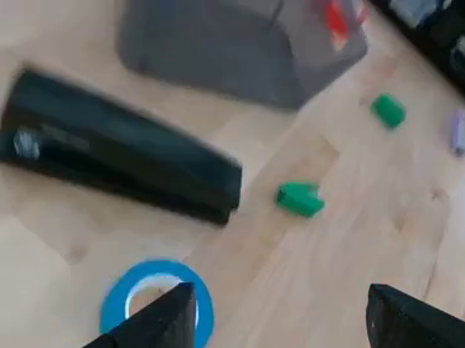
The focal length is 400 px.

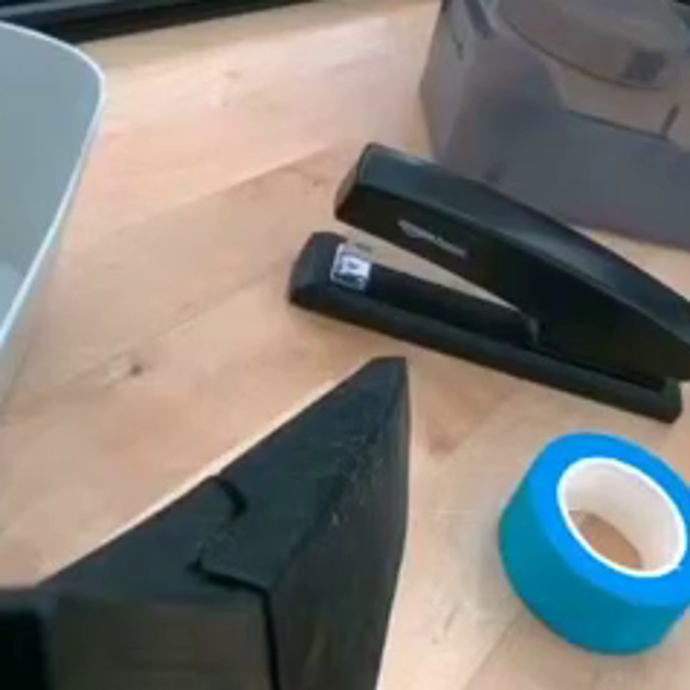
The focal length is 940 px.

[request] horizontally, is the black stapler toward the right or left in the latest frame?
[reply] Right.
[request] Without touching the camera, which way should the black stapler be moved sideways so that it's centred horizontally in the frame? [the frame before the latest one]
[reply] Right.
